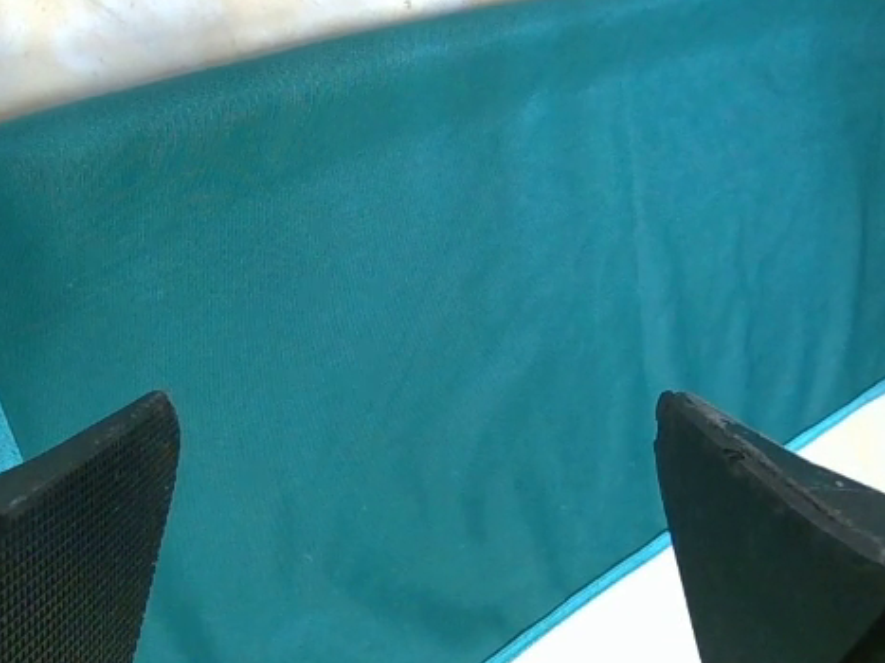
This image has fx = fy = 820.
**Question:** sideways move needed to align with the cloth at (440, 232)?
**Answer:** 0.7 centimeters right

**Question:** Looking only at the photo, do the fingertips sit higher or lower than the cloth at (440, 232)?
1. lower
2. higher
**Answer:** 1

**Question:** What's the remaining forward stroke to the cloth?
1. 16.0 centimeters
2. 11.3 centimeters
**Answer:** 2

